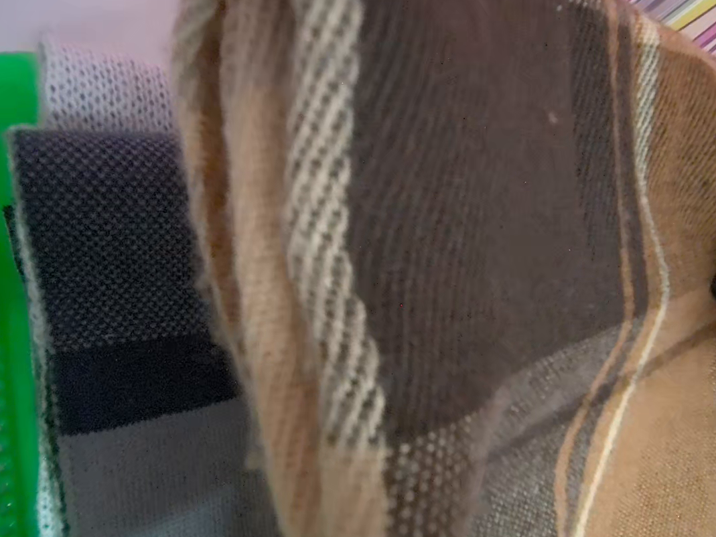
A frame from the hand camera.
<question>Is the separation between pixel (114,396) and the camera under 18 centimetres? (yes/no)</question>
<answer>yes</answer>
<question>Compare the depth of pixel (5,327) and pixel (650,161). Which is farther?</question>
<answer>My answer is pixel (5,327).</answer>
<question>Range to pixel (55,187)?</question>
<answer>12.3 centimetres from the camera.</answer>
<question>What's the distance to pixel (714,314) from the camera position?</question>
<answer>Roughly 19.4 centimetres.</answer>
<question>Distance of pixel (601,68) from the lens?</question>
<answer>Looks like 12.9 centimetres.</answer>
<question>Camera-to-pixel (602,69) range?</question>
<answer>Roughly 13.0 centimetres.</answer>
<question>Give me the direct distance from pixel (55,187) to pixel (650,161).</question>
<answer>approx 17.7 centimetres</answer>
